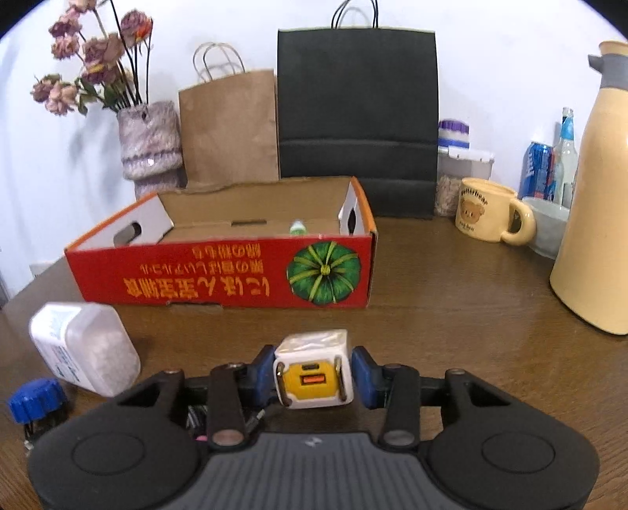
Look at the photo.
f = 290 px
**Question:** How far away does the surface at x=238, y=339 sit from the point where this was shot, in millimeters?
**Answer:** 227 millimeters from the camera.

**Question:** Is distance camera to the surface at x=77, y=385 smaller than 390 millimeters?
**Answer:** Yep.

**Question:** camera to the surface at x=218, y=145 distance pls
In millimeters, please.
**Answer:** I'd estimate 485 millimeters.

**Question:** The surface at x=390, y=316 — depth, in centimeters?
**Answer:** The depth is 24.8 centimeters.

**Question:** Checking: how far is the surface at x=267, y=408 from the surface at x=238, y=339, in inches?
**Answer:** Around 2.9 inches.

